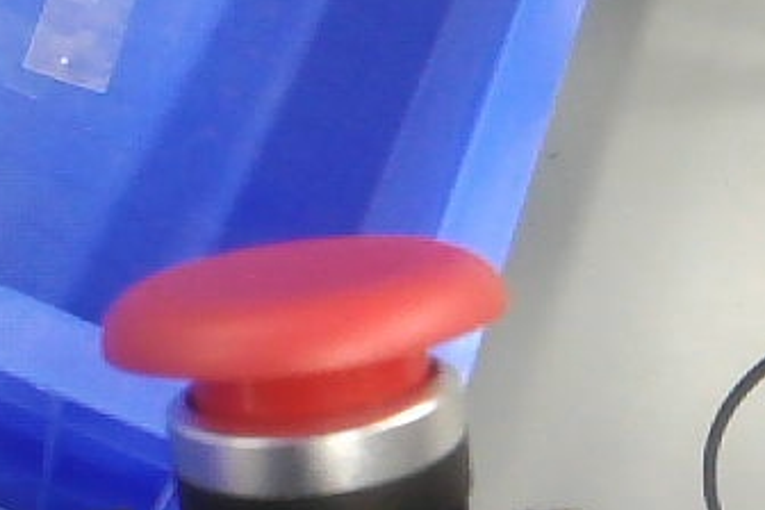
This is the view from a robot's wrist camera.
What's the end-to-end length of the red button? roughly 3.9cm
